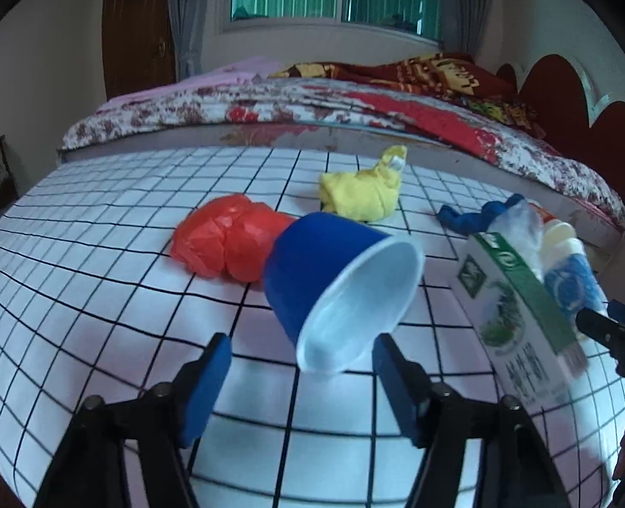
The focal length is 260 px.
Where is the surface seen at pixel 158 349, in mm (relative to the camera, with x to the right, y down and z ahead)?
(-97, 59, 136)

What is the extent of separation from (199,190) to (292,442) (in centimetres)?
28.5

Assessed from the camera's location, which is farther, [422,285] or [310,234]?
[422,285]

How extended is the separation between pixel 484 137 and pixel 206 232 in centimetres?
55.1

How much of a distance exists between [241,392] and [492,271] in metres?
0.174

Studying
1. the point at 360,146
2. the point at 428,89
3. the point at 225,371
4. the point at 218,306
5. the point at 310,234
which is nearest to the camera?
the point at 225,371

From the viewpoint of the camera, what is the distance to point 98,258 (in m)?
0.191

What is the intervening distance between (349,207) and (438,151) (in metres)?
0.314

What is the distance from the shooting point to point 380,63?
1.393m

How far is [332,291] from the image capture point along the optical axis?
0.316ft

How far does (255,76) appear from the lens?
0.862 meters

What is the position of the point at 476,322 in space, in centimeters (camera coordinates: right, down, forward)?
(12.2, 4.8, 16.1)

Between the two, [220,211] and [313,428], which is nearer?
[313,428]

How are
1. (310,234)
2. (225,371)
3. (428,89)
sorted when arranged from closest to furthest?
(225,371) → (310,234) → (428,89)

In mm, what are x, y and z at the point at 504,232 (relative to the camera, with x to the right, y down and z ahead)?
(162, -21, 175)

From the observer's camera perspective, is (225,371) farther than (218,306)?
No

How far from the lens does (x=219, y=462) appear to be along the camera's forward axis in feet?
0.302

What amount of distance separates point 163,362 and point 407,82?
1455mm

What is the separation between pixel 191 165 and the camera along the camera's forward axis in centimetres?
34.9

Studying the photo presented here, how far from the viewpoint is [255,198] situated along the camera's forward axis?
0.910 ft

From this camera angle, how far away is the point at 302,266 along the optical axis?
11.1 cm

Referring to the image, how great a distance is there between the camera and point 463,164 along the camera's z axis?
0.425m

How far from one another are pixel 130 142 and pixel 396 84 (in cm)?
114.1
